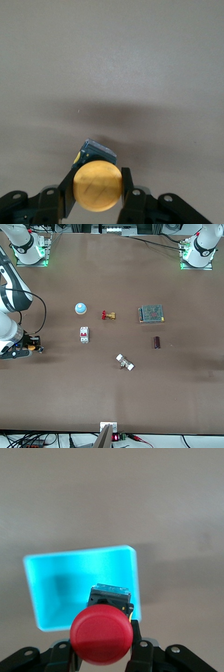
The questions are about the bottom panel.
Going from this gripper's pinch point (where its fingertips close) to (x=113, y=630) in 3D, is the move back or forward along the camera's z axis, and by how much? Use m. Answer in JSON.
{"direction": "back", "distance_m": 0.055}

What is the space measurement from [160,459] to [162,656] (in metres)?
0.28

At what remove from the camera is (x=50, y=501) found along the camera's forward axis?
29.2 centimetres

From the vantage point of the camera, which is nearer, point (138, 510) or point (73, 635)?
point (73, 635)

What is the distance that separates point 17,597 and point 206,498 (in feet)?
1.18

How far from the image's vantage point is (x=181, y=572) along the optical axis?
30.8 centimetres

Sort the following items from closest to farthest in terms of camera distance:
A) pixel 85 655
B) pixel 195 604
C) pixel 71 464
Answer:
1. pixel 85 655
2. pixel 71 464
3. pixel 195 604

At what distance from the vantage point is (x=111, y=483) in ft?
0.94

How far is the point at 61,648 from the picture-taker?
11.4cm

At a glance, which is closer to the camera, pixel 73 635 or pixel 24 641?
pixel 73 635

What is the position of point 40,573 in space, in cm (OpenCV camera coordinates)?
(-10.6, 2.1, 27.4)

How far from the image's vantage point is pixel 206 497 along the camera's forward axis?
0.29 m

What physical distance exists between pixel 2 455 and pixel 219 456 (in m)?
0.33

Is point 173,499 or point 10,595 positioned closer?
point 173,499

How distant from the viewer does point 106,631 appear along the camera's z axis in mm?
109

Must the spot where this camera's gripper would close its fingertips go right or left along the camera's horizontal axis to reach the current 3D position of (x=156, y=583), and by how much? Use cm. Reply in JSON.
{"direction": "right", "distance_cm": 8.2}

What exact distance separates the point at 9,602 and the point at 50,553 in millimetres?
116

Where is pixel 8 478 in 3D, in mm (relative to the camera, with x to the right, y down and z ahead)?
(-161, -126, 287)

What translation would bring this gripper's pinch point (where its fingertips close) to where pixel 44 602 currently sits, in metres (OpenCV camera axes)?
(-0.098, -0.001, 0.110)

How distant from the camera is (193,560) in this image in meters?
0.30

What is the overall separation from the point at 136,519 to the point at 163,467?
89mm

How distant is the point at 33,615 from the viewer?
12.84 inches

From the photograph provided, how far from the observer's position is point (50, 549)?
0.30 meters

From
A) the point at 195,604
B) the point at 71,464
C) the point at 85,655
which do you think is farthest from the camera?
the point at 195,604

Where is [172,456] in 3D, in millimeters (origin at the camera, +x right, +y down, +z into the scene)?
(93, -161, 277)

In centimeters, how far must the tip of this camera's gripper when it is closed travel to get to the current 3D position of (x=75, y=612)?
13.6

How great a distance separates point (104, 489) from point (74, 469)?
5.5 centimetres
